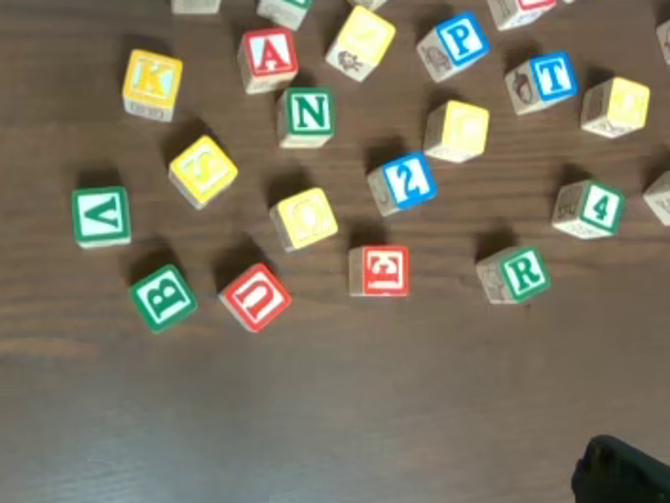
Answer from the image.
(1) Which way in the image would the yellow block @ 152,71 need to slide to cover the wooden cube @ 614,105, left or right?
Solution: right
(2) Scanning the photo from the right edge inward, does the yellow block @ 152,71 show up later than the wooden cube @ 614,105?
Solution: yes
